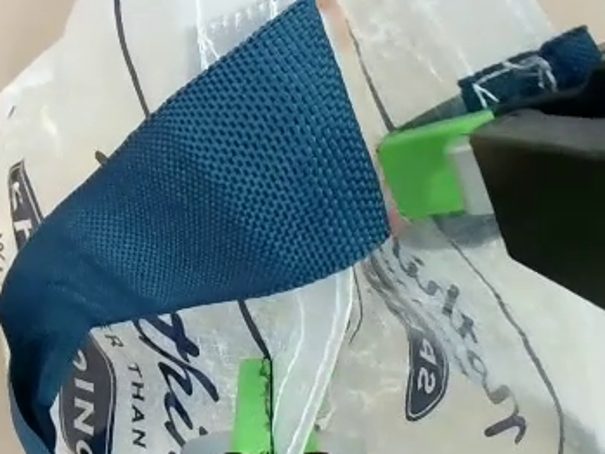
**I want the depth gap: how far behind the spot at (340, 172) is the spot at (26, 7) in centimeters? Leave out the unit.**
23.9

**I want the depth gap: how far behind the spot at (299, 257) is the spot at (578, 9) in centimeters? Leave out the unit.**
47.8

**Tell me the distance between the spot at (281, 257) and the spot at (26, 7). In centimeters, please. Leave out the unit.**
32.2

